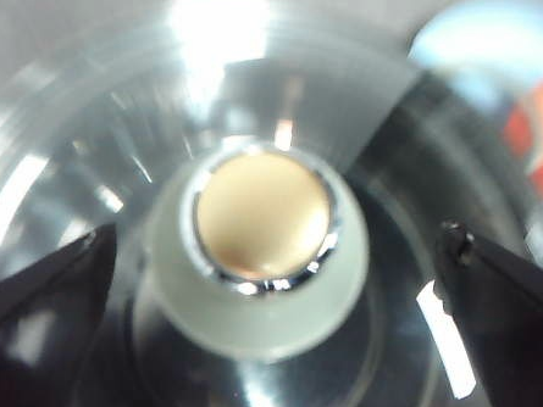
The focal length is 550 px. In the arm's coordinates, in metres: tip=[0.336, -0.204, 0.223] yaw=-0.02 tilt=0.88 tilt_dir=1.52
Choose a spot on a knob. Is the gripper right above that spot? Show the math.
Knob: pixel (264, 250)
Where the gripper would land: (275, 264)
Error right in the picture ≈ -0.003 m
Error up in the picture ≈ 0.004 m
Picture right, in the arm's axes = (cos(yaw), sin(yaw)) = (cos(-0.02), sin(-0.02)) = (1.000, -0.020)
Picture up, in the arm's axes = (-sin(yaw), cos(yaw)) = (0.020, 1.000)
Move = error right × picture right + error up × picture up = -0.003 × (1.000, -0.020) + 0.004 × (0.020, 1.000) = (-0.003, 0.004) m
New position = tip + move = (0.336, -0.204) + (-0.003, 0.004) = (0.333, -0.200) m
Length of the move = √((-0.003)² + 0.004²) = 0.005 m
Lined up (within 0.02 m)? 0.005 < 0.02, so yes
